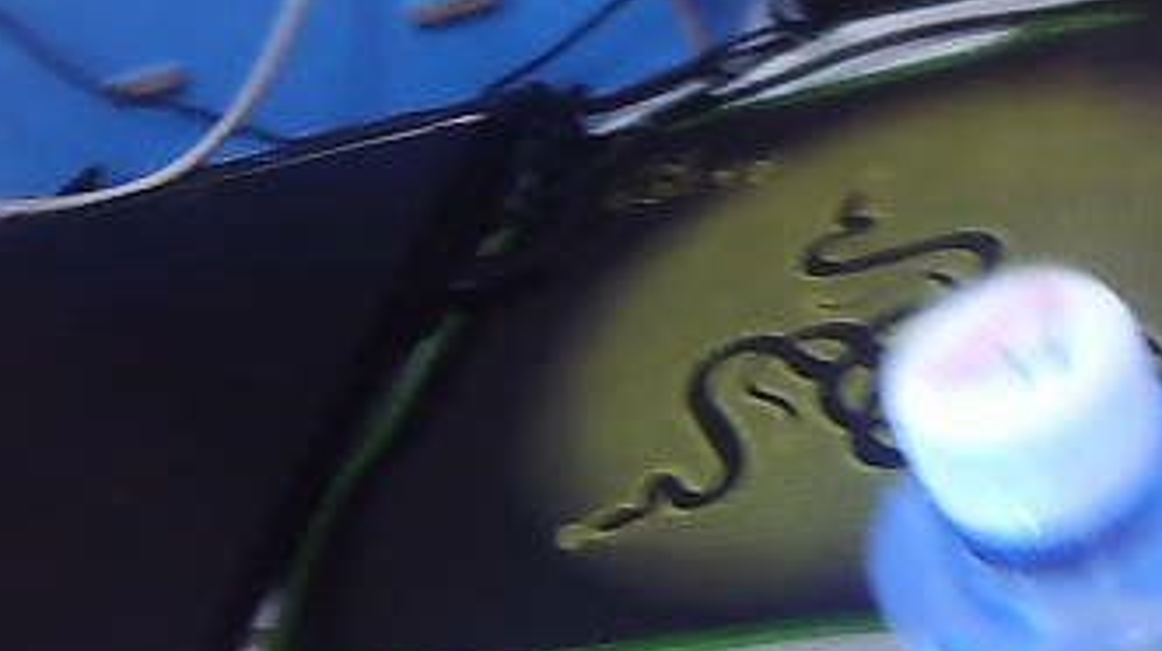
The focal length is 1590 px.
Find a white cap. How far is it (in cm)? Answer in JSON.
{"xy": [1020, 386], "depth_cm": 18.8}
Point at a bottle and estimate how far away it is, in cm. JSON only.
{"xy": [1090, 572], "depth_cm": 19.9}
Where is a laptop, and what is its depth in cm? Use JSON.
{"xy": [1, 460], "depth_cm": 48.2}
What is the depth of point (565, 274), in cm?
49.7
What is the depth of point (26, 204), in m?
0.638
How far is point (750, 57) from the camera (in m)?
0.560
